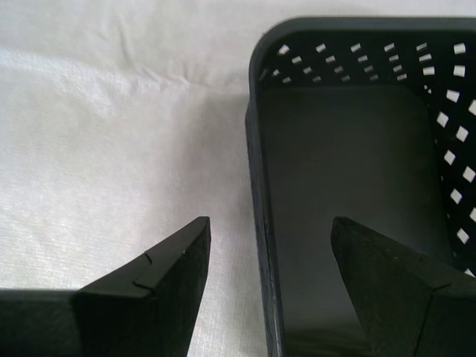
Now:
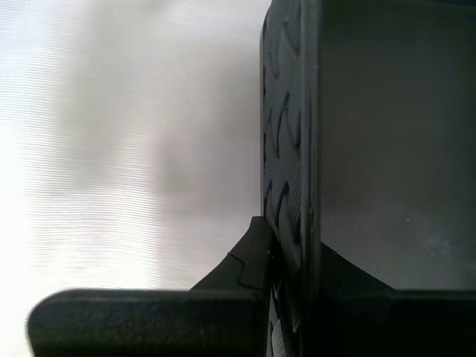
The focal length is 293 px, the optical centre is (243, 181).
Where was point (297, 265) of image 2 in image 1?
on the gripper
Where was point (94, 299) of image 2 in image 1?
on the gripper
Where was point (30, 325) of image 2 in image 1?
on the gripper
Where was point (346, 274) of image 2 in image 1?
on the gripper
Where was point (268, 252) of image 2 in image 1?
on the gripper
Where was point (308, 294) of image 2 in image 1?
on the gripper
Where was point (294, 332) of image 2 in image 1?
on the gripper
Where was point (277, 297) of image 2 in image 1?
on the gripper
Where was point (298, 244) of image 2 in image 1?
on the gripper
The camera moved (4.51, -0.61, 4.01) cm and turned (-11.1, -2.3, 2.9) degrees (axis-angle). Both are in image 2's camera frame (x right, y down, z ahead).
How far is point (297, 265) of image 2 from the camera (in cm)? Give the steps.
Same point in image 1: it moves with the camera, so can't triangulate
Depth by eye ≈ 7.2 cm
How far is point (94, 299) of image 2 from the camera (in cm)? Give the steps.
Same point in image 1: it moves with the camera, so can't triangulate
Depth by eye ≈ 3.4 cm
